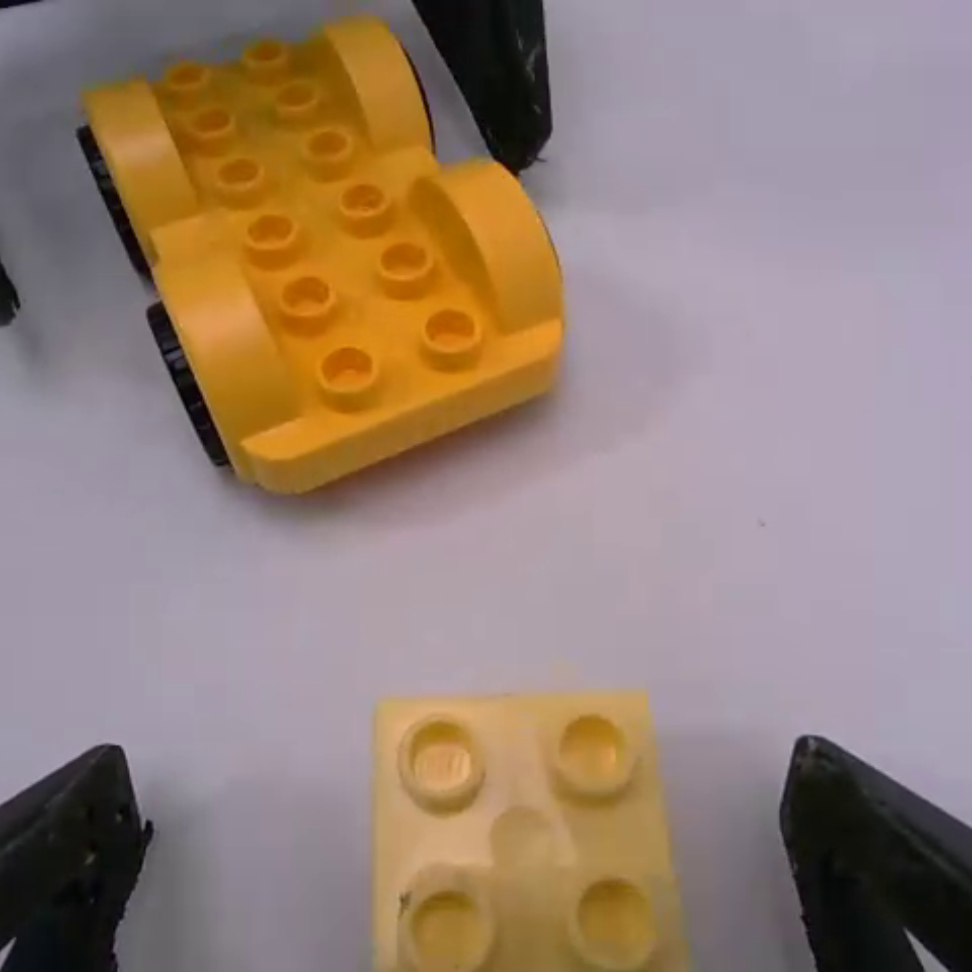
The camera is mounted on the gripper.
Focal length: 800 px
How far back from the lens is the four-stud block at (531,853)?

83 mm.

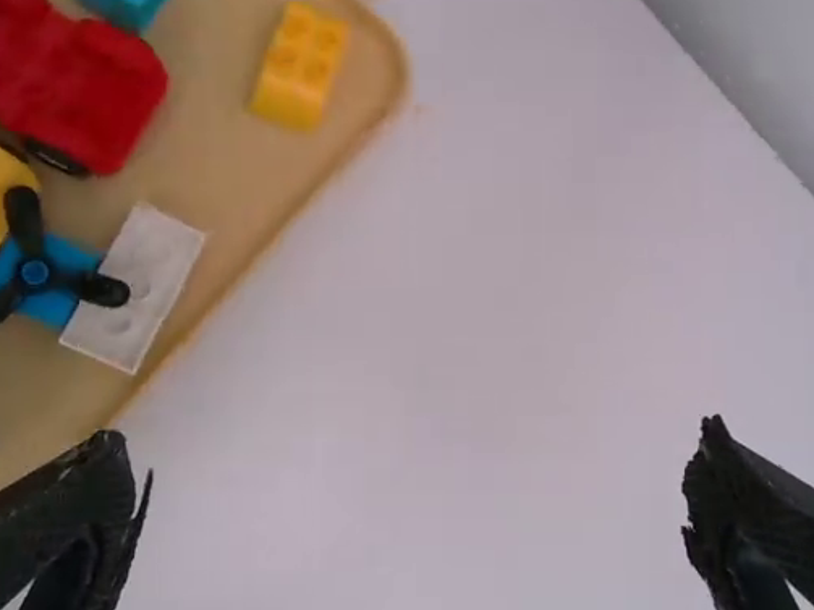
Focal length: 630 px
How far back from the lens is the small yellow brick?

291 mm.

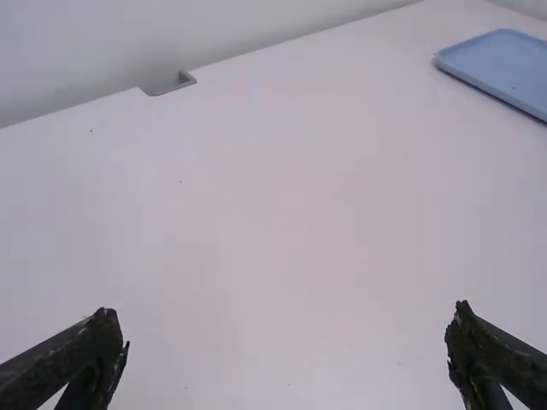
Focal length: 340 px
How far back from the lens is the grey bracket at (184,81)?

436 mm.

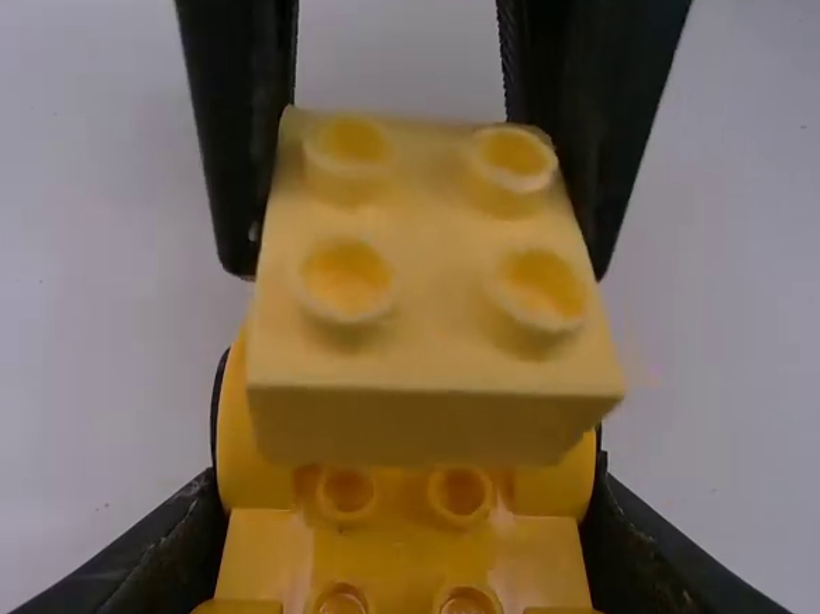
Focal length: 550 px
How far back from the lens is the block at (430,290)?

52 mm.

